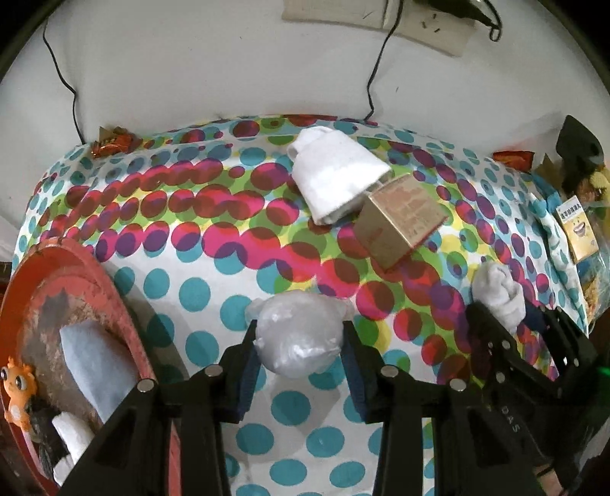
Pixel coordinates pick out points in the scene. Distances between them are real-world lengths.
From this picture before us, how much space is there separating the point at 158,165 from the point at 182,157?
0.092 ft

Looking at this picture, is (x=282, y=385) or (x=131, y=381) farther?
(x=282, y=385)

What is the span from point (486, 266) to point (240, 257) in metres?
0.19

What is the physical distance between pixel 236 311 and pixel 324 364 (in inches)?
2.93

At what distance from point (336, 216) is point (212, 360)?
0.13 metres

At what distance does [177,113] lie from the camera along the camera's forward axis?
0.20 m

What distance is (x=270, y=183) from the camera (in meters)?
0.18

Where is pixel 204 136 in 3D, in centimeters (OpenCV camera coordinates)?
(-10.1, -13.2, 20.3)

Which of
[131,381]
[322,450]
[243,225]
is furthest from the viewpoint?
[243,225]

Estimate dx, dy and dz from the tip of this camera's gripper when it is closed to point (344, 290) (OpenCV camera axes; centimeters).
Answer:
(2.9, -1.6, 2.3)

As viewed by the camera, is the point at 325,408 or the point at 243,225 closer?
the point at 325,408

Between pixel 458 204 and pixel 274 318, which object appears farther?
pixel 458 204

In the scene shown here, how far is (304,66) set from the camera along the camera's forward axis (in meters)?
0.16

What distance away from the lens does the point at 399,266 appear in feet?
0.53

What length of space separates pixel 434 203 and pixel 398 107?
146 millimetres

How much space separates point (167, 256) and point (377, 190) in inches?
6.09

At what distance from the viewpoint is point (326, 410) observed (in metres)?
0.12

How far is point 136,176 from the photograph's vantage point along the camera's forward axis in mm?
186

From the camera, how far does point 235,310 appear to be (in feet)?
0.48

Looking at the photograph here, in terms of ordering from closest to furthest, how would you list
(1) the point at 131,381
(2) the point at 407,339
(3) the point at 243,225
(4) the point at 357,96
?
(1) the point at 131,381, (2) the point at 407,339, (3) the point at 243,225, (4) the point at 357,96

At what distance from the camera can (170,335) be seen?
13.7 centimetres

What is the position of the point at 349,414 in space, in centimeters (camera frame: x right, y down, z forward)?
(3.1, 9.6, 12.4)

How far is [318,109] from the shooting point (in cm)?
20.9

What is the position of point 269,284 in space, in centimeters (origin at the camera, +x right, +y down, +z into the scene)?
(-2.1, 1.4, 15.3)

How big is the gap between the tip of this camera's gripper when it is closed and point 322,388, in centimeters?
4.5

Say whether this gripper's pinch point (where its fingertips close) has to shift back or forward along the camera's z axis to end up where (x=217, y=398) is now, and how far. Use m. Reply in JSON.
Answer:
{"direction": "back", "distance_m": 0.067}

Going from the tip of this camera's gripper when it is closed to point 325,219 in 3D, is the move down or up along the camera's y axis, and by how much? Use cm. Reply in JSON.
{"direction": "up", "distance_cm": 6.5}
